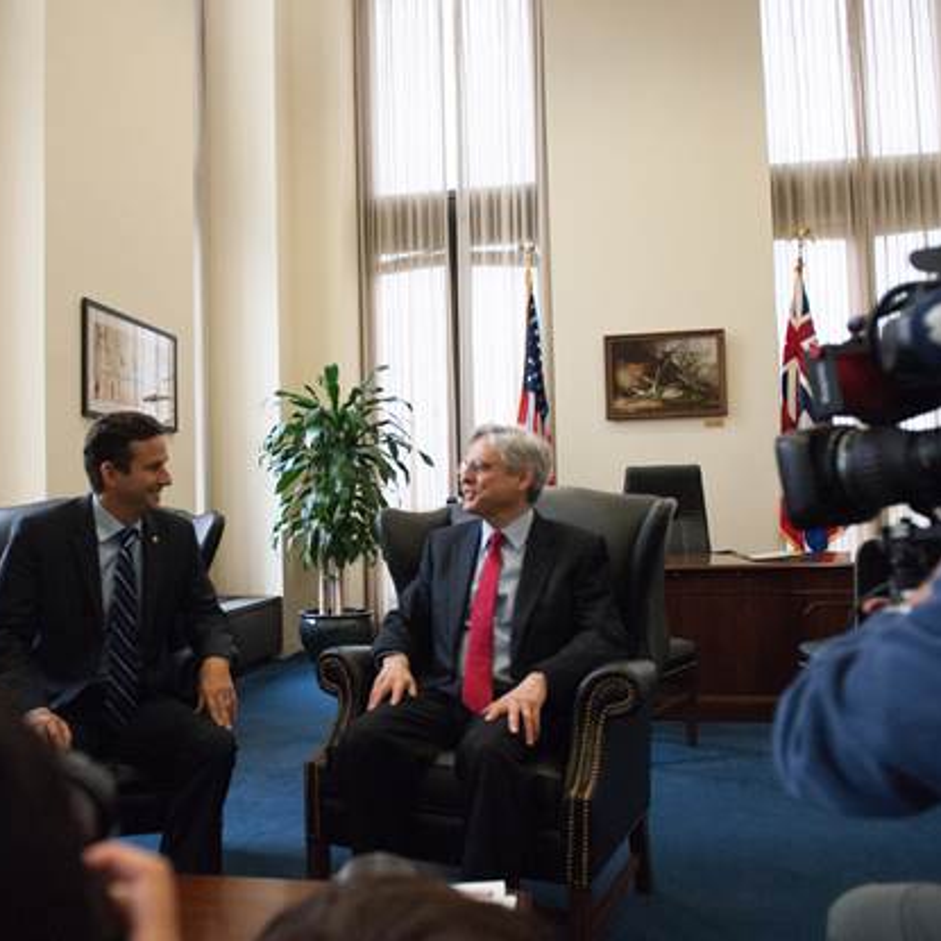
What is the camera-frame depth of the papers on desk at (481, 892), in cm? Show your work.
Edges: (453, 884), (518, 900)
Actual span across the line of sight: about 10.3 cm
Span in pixels = sqrt((518 - 453)^2 + (900 - 884)^2) = 67 px
Focal length: about 990 px
Depth = focal length * actual span / span in pixels = 990 * 10.3 / 67 = 152.2 cm
